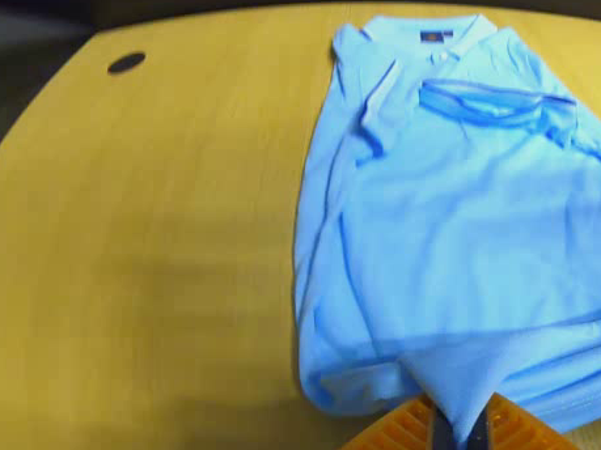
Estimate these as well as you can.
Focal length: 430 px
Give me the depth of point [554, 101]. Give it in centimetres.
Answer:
29.3 cm
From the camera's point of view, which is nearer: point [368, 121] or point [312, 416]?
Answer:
point [312, 416]
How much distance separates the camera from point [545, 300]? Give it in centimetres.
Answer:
22.2 cm
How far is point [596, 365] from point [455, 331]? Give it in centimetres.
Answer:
10.1 cm
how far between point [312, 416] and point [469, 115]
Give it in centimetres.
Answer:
28.8 cm
